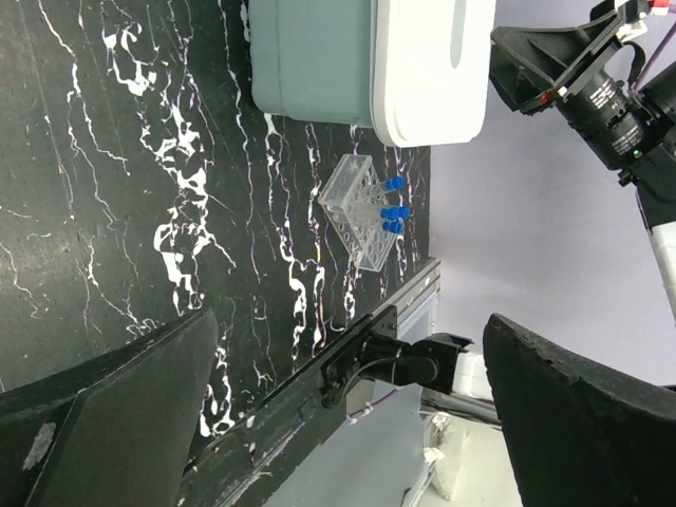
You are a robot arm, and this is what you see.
the spot at (632,456) depth value = 0.07 metres
estimated 3D distance, the spot at (417,55) to the spot at (599,295) = 0.58 metres
the spot at (49,350) or the spot at (599,295) in front = The spot at (49,350)
lens-to-spot at (355,471) distance = 0.71 metres
distance between the spot at (632,456) and the spot at (355,471) = 0.71 metres
est. distance the spot at (49,350) to the spot at (161,97) = 0.19 metres
